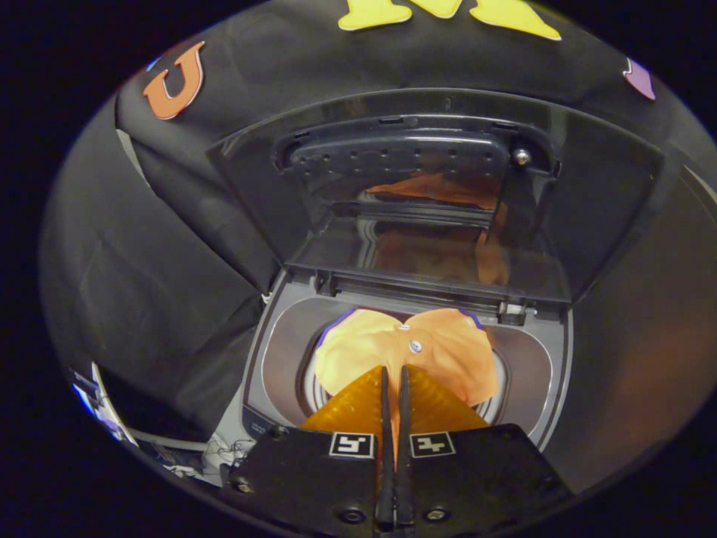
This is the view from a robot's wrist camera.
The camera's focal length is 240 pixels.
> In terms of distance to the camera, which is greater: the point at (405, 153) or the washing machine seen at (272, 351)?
washing machine seen at (272, 351)
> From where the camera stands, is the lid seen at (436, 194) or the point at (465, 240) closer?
lid seen at (436, 194)
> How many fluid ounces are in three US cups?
Three US cups equal 24 US fluid ounces.
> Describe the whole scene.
A wide-angle view looks past a black gripper with amber-coloured fingers toward a grey machine that looks like a small top-loading washer with its dark lid open. Peach-orange fabric lies in the opening. Black material covers much of the background, with colourful letters along the top.
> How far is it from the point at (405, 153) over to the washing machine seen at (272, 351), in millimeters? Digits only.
283
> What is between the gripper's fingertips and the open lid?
It is a peach-orange piece of fabric with purple edging, lying in the machine's opening.
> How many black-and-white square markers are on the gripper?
There are two square markers on the gripper.
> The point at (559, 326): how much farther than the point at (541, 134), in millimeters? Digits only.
94
